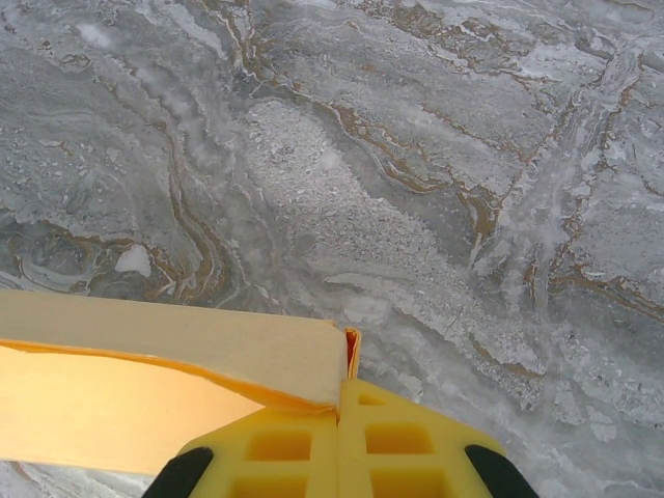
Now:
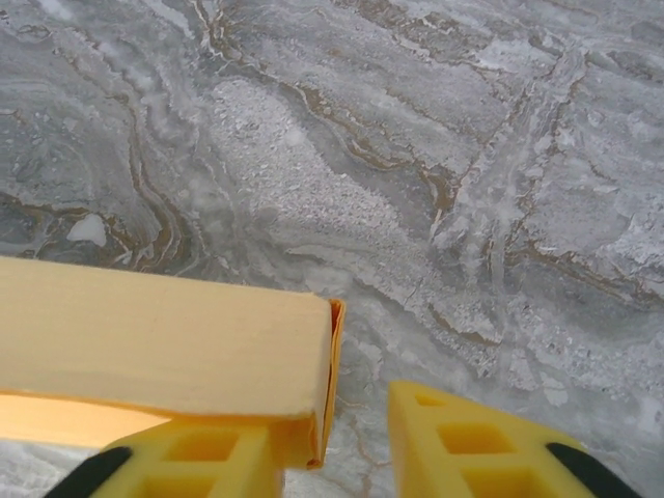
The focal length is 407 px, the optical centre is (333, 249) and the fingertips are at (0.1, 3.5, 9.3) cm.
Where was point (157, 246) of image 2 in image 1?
[199, 276]
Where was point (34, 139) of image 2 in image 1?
[81, 170]
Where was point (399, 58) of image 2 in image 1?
[436, 70]
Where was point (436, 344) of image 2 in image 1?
[477, 376]
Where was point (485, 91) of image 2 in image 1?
[527, 103]
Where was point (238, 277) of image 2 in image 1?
[278, 307]
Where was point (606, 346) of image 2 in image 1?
[659, 378]
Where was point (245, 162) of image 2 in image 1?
[281, 188]
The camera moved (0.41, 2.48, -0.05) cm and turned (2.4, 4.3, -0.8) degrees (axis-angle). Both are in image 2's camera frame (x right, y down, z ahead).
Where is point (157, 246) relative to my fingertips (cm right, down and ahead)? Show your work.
Match in image 1: (199, 276)
Lens distortion: small
With the camera's turn undone = (199, 276) rotated by (-2.4, -4.3, 0.8) degrees = (163, 292)
Parallax in y = 292 - 246 = 46 px
Pixels from centre = 292 - 249 = 43 px
Depth = (focal length * move down - pixels from centre * move ahead) / parallax = (407 * 2.48 - 43 * (-0.05)) / 46 = (1009.36 - (-2.15)) / 46 = 1011.51 / 46 = 22.0 cm
Right of the camera = (x - centre x) * depth / focal length = (157 - 333) * 22.0 / 407 = -9.5 cm
Down from the camera = (y - centre y) * depth / focal length = (246 - 249) * 22.0 / 407 = -0.2 cm
Offset = (right, down, depth) - fingertips = (-9.5, -0.2, 22.0) - (0.1, 3.5, 9.3) = (-9.6, -3.7, 12.7) cm
Would the fingertips close on that exact spot? no
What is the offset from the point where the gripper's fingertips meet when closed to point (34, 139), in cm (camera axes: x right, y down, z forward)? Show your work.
Match in image 1: (81, 170)
Lens distortion: small
With the camera's turn undone = (81, 170) rotated by (-2.4, -4.3, 0.8) degrees = (40, 180)
Parallax in y = 180 - 139 = 41 px
Pixels from centre = 180 - 249 = -69 px
Depth = (focal length * move down - pixels from centre * move ahead) / parallax = (407 * 2.48 - (-69) * (-0.05)) / 41 = (1009.36 - 3.45) / 41 = 1005.91 / 41 = 24.5 cm
Right of the camera ~ -18.2 cm
Down from the camera ~ -6.7 cm
Offset = (right, down, depth) - fingertips = (-18.2, -6.7, 24.5) - (0.1, 3.5, 9.3) = (-18.3, -10.2, 15.2) cm
Would the fingertips close on that exact spot? no
